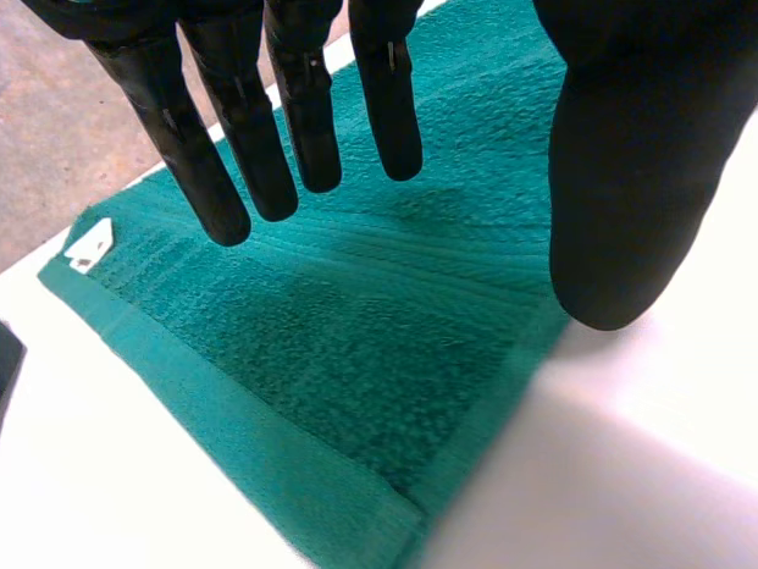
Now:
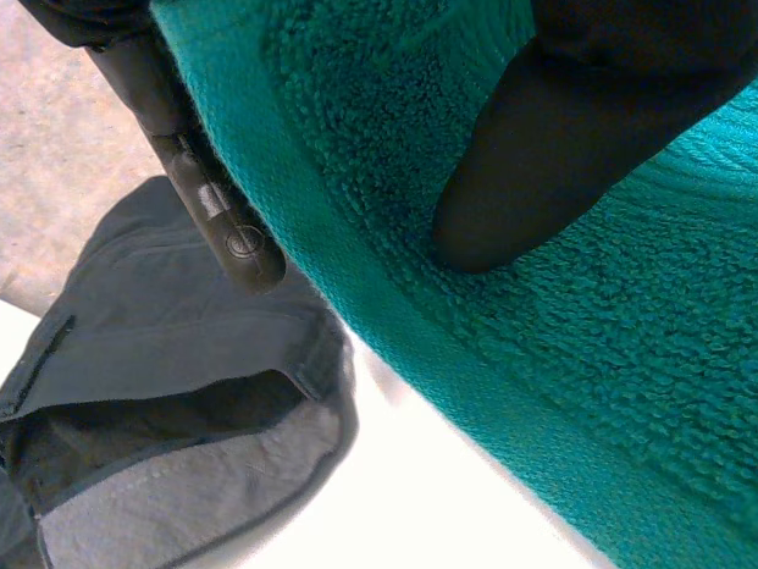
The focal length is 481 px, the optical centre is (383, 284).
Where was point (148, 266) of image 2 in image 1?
out of view
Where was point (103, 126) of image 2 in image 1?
out of view
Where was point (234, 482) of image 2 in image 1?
out of view
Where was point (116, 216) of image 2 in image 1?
out of view
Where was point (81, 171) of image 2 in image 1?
out of view
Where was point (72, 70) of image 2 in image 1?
out of view
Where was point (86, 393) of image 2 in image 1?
out of view
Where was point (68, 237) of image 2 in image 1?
out of view
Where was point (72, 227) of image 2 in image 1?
out of view
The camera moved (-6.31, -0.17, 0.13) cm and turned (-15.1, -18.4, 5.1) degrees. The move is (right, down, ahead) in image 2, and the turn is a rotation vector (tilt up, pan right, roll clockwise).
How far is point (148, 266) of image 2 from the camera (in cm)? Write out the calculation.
In image 1: out of view, so can't triangulate
Estimated depth ≈ 24.6 cm
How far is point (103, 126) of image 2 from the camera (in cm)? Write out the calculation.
In image 1: out of view, so can't triangulate
Estimated depth ≈ 53.3 cm
